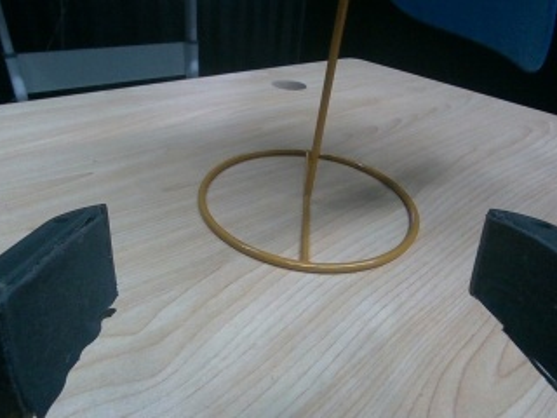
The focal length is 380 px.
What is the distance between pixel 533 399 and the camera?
16.9 cm

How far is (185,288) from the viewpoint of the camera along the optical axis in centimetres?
20.2

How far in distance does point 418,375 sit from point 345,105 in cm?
37.7

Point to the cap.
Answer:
[483,23]

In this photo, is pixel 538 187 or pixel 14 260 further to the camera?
pixel 538 187

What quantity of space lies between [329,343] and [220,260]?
0.261 feet

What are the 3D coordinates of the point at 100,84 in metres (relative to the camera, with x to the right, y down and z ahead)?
(-0.794, -0.553, 1.630)

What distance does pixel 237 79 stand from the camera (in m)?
0.548

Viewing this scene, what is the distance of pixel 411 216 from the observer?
0.908ft

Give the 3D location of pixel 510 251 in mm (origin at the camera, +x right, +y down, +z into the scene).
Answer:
(49, 9, 83)

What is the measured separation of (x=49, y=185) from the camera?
0.272 m

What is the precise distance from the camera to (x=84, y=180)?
0.928 ft

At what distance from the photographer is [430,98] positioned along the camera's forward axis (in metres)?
0.550

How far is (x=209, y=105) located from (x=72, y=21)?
163.1cm

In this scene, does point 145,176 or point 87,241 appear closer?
point 87,241

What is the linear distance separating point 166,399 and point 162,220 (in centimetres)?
12.5

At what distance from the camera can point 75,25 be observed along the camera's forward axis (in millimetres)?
1653

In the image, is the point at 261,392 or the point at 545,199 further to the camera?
the point at 545,199
